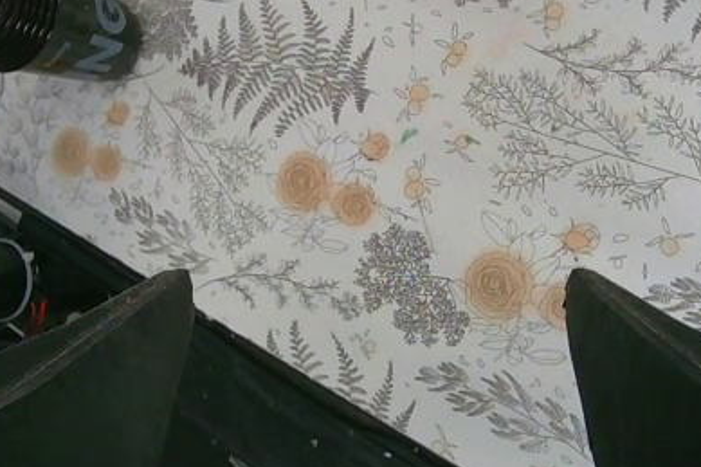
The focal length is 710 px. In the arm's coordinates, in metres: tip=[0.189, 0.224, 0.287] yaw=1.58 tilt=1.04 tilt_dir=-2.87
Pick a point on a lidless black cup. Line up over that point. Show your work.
Lidless black cup: pixel (40, 17)
Where the gripper would land: (581, 279)
Gap right in the picture ≈ -0.309 m
Gap up in the picture ≈ 0.163 m
Picture right, in the arm's axes = (cos(yaw), sin(yaw)) = (cos(1.58), sin(1.58)) = (-0.009, 1.000)
Picture up, in the arm's axes = (-sin(yaw), cos(yaw)) = (-1.000, -0.009)
Move = gap right * picture right + gap up * picture up = -0.309 * (-0.009, 1.000) + 0.163 * (-1.000, -0.009) = (-0.160, -0.310) m
Goal = tip + move = (0.189, 0.224) + (-0.160, -0.310) = (0.029, -0.086) m
Length of the move = sqrt((-0.160)^2 + (-0.310)^2) = 0.349 m
Already lined up (within 0.02 m)? 0.349 >= 0.02, so no
